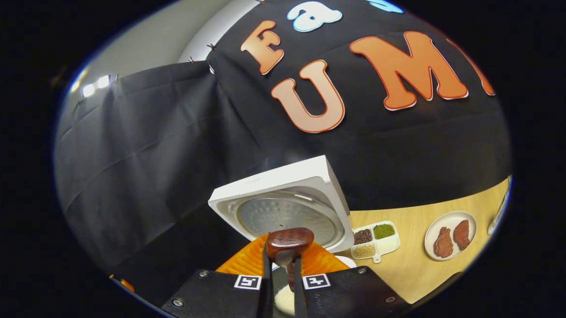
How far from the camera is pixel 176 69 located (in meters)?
0.696

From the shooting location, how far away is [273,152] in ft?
2.923

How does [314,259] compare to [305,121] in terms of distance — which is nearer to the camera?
[314,259]

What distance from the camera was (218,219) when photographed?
831mm

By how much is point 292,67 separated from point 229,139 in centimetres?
59.4

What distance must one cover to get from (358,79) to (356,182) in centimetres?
48.0

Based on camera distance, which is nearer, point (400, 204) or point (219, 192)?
point (219, 192)

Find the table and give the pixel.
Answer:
(418, 272)

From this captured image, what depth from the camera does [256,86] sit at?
73.7 cm

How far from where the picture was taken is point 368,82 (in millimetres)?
410

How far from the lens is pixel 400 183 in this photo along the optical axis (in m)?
0.485

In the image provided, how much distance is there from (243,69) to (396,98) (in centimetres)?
77.8

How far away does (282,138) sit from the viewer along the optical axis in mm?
793

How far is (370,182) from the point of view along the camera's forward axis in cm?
57.9

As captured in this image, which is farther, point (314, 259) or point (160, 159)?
point (160, 159)

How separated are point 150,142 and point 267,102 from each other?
2.211 ft

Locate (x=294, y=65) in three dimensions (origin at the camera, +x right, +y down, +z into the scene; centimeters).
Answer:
(5.2, -45.1, 54.5)

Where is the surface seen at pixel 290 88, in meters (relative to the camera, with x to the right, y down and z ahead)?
(0.037, -0.353, 0.622)
